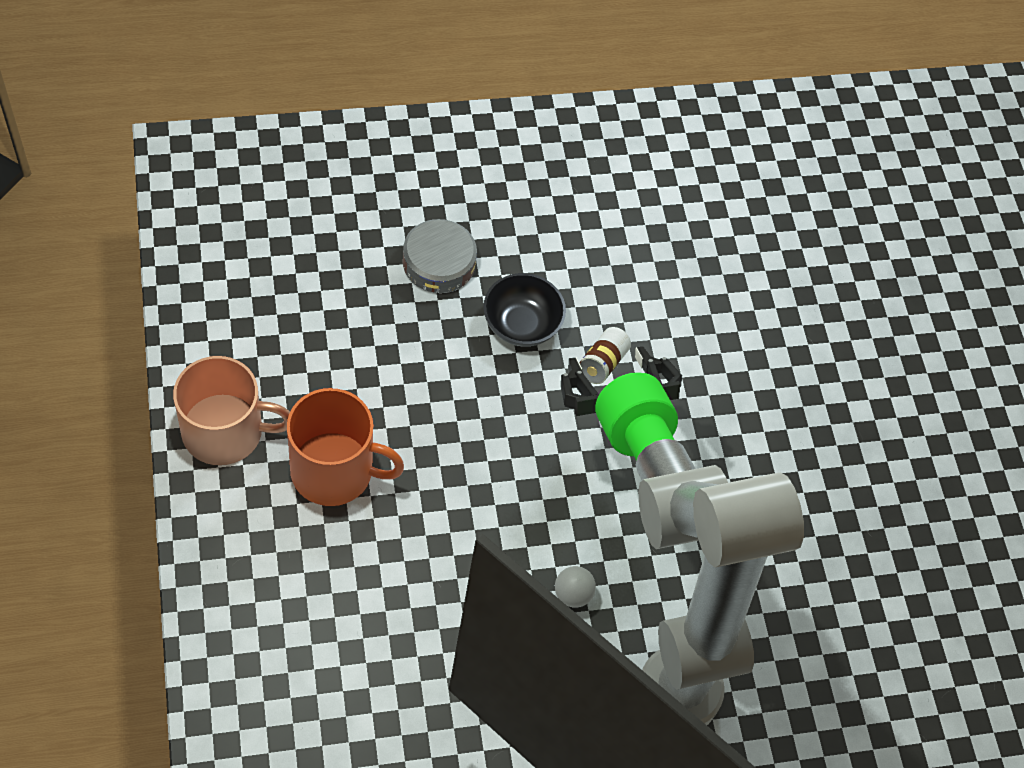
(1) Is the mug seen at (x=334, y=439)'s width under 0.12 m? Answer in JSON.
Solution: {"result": true}
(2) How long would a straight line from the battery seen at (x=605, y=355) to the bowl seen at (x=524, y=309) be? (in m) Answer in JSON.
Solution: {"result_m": 0.22}
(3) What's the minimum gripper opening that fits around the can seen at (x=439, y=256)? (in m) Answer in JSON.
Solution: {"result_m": 0.08}
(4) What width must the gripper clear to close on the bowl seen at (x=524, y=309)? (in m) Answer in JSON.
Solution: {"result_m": 0.09}
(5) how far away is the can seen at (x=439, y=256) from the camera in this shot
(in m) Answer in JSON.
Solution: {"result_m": 1.80}
